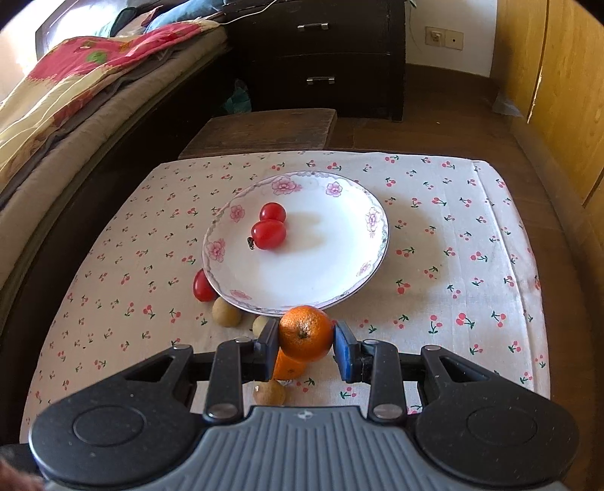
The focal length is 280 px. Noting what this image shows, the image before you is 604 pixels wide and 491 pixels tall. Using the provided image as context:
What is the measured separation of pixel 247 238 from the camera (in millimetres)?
306

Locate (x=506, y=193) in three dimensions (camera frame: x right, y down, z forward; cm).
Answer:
(26.7, -9.2, 29.4)

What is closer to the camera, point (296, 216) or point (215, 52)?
point (296, 216)

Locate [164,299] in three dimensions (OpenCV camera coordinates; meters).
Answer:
(-0.155, 0.041, 0.284)

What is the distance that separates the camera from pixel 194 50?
56.0 cm

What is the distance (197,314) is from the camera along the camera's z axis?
269mm

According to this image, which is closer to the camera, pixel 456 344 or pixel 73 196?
pixel 456 344

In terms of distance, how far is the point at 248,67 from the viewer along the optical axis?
2.538 feet

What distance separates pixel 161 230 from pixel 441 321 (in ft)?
1.171

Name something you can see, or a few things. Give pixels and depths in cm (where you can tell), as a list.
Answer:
- white floral plate (340,264): 27.0 cm
- cherry-print cloth (472,246): 26.2 cm
- low wooden stool (264,128): 46.7 cm
- dark dresser (321,57): 71.7 cm
- bed (75,98)
- yellow wooden cabinet (566,94)

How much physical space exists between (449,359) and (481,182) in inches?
13.02

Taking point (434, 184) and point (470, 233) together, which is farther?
point (434, 184)

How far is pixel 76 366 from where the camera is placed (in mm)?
240

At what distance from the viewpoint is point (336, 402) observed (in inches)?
8.06

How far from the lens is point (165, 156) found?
0.554m

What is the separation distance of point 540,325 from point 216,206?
409 mm

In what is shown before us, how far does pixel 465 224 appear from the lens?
0.279 meters

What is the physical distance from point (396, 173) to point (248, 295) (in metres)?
0.246
